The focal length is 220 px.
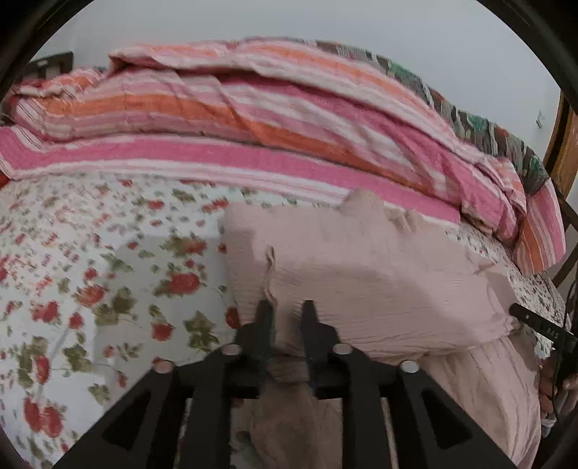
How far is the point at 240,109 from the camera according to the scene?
0.875 feet

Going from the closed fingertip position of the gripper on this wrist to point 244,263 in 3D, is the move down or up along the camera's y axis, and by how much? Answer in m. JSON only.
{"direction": "up", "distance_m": 0.026}

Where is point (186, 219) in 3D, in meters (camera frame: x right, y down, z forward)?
(-0.093, -0.030, 0.194)

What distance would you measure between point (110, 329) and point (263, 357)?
0.10m

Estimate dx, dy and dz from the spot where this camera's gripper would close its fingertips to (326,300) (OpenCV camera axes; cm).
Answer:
(2.5, -0.4, 0.3)

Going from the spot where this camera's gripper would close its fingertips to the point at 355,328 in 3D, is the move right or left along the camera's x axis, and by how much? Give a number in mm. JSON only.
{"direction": "right", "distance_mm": 42}

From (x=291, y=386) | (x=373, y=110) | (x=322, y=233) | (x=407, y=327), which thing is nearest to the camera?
(x=291, y=386)

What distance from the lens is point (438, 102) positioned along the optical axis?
36.3 centimetres

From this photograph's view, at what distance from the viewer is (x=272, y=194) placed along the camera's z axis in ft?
0.86

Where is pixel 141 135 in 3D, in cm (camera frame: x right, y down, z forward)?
(-24.8, -19.8, 28.4)

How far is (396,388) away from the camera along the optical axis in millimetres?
61

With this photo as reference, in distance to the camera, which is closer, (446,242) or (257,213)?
(257,213)

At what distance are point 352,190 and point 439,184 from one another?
0.669 feet

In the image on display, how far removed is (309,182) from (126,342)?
277 mm

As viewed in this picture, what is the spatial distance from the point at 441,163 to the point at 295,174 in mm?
277

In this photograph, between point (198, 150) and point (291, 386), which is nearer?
point (291, 386)

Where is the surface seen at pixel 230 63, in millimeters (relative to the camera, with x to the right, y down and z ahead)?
(-78, -267, 225)

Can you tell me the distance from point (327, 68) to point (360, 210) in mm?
230

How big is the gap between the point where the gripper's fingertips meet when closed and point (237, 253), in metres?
0.05

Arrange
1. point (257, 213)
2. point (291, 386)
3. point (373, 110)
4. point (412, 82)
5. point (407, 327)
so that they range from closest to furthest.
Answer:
point (291, 386) < point (407, 327) < point (257, 213) < point (373, 110) < point (412, 82)

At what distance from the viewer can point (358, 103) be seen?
0.27 meters

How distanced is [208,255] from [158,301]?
56mm

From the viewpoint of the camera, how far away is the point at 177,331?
0.12 m

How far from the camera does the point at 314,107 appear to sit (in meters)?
0.27

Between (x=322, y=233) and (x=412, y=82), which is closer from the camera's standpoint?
(x=322, y=233)

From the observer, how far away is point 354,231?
0.732ft

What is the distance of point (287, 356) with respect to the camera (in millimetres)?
106
